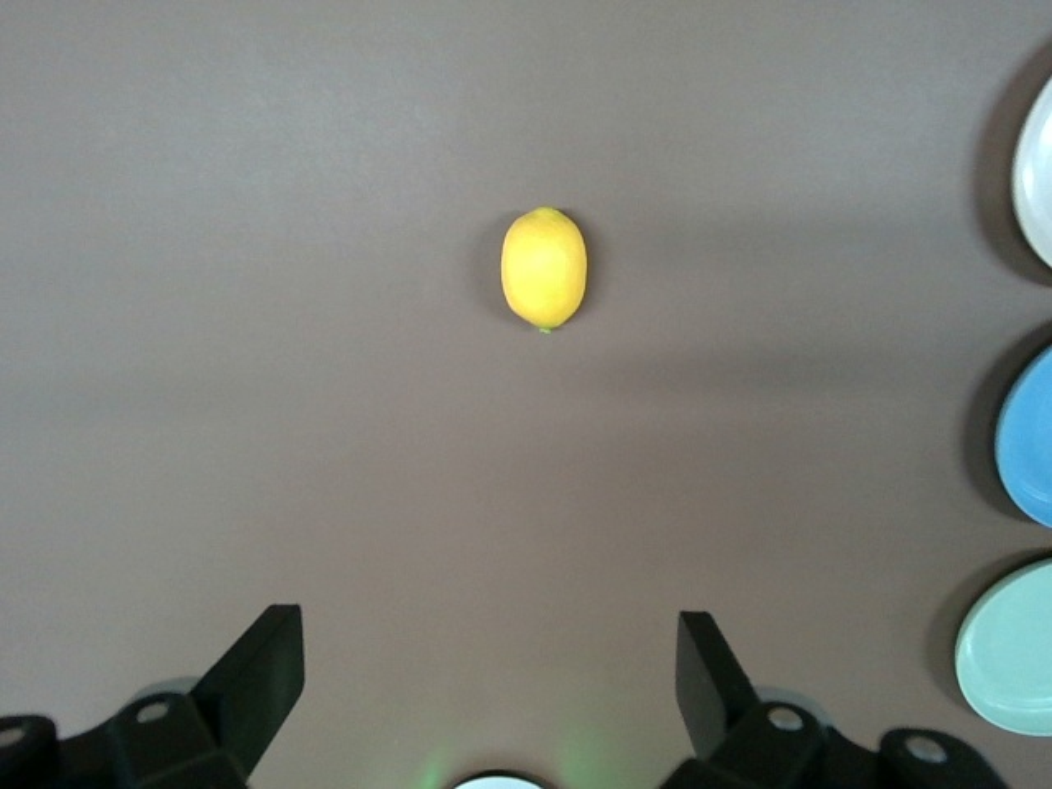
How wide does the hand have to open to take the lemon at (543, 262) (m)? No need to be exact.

0.06 metres

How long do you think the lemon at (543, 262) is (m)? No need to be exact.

0.09 metres

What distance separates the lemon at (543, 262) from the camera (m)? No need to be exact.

0.44 metres

